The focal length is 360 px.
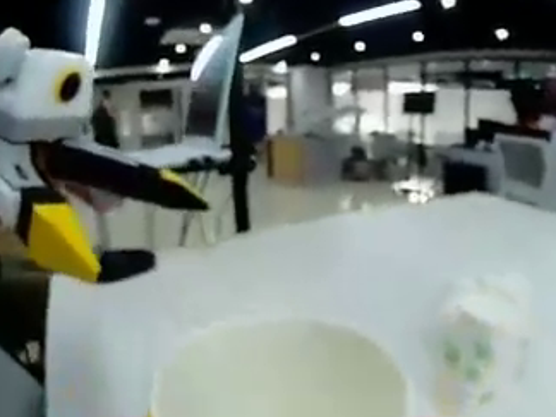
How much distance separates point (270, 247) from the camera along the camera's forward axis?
593 mm

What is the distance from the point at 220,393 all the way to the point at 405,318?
0.31 m

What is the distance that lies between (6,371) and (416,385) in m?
0.34

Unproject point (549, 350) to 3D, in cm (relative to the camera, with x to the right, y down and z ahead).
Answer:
(27.9, 13.3, 27.1)

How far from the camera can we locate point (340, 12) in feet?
15.40

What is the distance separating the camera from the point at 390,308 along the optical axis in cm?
38.5

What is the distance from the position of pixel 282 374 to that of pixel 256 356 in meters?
0.01

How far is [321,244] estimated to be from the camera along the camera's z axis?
603 millimetres

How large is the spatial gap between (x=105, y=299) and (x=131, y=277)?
71 millimetres

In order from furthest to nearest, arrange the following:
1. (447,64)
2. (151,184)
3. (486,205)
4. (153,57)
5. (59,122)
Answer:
(153,57) > (447,64) > (486,205) > (151,184) > (59,122)

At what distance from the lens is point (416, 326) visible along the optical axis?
343mm

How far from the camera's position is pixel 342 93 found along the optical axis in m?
5.87

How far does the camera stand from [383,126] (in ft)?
19.17

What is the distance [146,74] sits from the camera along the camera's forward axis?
591.3 cm

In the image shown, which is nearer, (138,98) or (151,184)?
(151,184)

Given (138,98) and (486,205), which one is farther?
(138,98)

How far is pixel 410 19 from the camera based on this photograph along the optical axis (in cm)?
509.3

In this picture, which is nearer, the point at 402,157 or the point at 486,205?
the point at 486,205

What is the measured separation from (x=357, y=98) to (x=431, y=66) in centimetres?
140.8

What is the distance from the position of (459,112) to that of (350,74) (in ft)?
6.25

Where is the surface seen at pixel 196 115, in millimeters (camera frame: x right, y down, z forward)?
(-174, -204, 757)

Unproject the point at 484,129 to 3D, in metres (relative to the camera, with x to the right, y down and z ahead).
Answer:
(2.713, -1.130, 4.192)

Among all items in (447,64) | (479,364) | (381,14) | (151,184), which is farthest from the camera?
(447,64)
